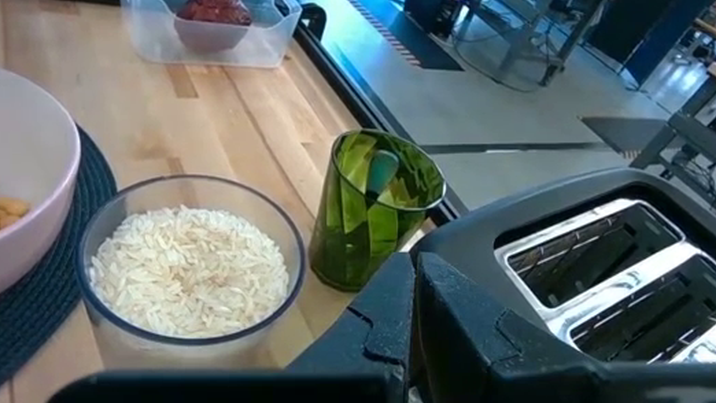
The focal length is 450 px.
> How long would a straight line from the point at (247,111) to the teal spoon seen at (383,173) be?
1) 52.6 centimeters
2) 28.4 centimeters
2)
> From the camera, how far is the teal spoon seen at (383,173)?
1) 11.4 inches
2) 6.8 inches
1)
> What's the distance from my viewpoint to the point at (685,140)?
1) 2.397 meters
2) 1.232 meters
1)
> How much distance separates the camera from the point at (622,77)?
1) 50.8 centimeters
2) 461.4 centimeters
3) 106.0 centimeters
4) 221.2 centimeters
2)
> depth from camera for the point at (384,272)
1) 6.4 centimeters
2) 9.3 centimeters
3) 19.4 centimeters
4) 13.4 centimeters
2)
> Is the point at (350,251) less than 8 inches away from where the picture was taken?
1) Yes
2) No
2)
